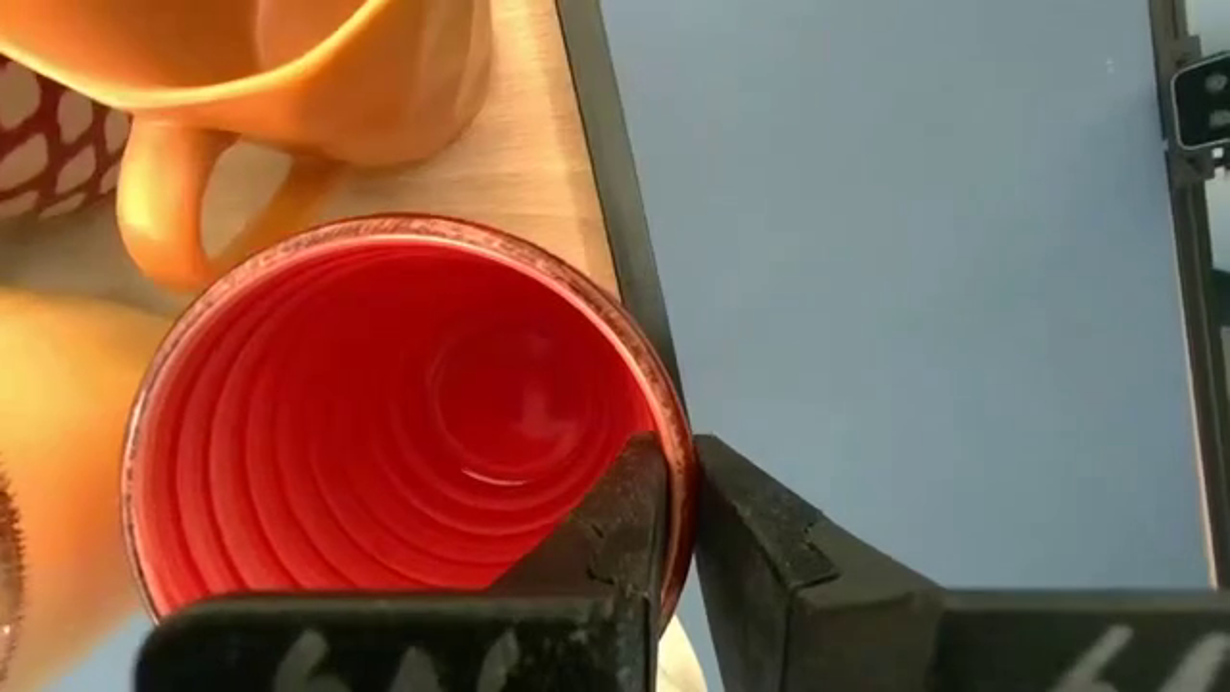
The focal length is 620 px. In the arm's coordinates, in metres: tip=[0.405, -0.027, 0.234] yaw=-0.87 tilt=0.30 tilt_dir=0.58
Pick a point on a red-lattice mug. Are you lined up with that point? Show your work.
Red-lattice mug: at (62, 133)
Going straight down, the gripper lands at: (624, 365)
Offset right in the image ≈ -0.140 m
Offset up in the image ≈ 0.070 m
Image right, in the arm's axes = (cos(yaw), sin(yaw)) = (cos(-0.87), sin(-0.87)) = (0.645, -0.764)
Image up, in the arm's axes = (-sin(yaw), cos(yaw)) = (0.764, 0.645)
Move = offset right × image right + offset up × image up = -0.140 × (0.645, -0.764) + 0.070 × (0.764, 0.645) = (-0.037, 0.152) m
Target = tip + move = (0.405, -0.027) + (-0.037, 0.152) = (0.368, 0.125) m
Length of the move = √((-0.037)² + 0.152²) = 0.156 m
Lined up (within 0.02 m)? 0.156 ≥ 0.02, so no
